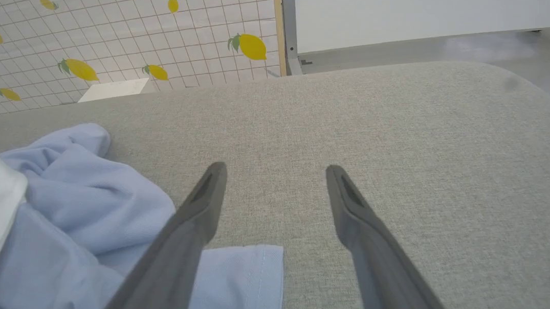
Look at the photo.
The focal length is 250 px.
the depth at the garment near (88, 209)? Around 16.8 cm
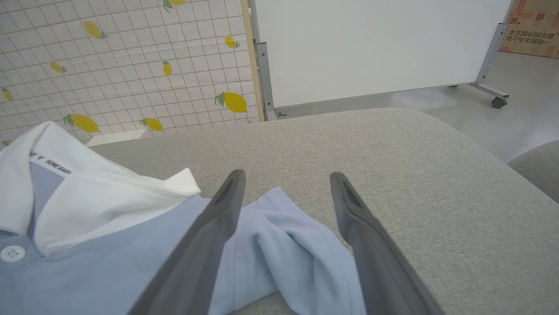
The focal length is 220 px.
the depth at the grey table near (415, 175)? Around 24.8 cm
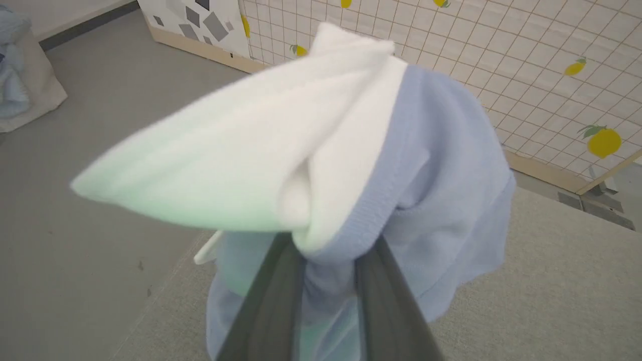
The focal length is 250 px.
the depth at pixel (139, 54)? Around 108.1 cm
